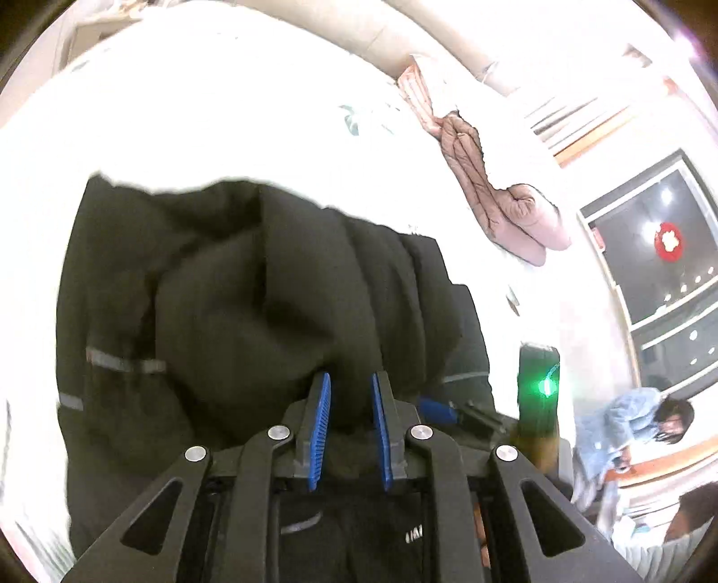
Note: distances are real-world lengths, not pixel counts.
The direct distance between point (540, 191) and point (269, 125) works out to eighty-two centimetres.
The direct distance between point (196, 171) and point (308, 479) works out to thirty-two centimetres.
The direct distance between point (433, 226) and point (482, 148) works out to fifty centimetres.
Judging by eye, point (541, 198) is seventy centimetres from the camera.
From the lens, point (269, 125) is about thirty-five centimetres away.
